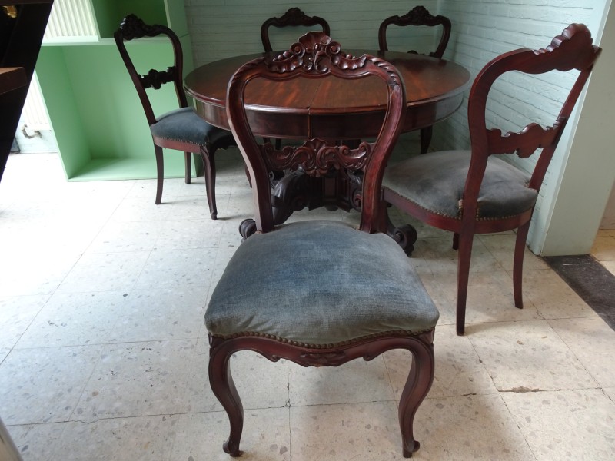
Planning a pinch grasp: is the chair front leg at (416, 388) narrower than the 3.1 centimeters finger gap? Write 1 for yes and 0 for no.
0
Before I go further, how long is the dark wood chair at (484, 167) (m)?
1.009 meters or so.
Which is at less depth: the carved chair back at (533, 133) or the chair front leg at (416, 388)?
The chair front leg is the nearer one.
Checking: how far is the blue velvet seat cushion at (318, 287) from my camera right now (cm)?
Maybe 122.8 centimeters.
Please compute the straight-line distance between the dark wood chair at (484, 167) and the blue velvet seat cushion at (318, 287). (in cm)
Around 64.4 centimeters, point to point.
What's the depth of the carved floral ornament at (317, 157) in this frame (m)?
It's 1.432 meters away.
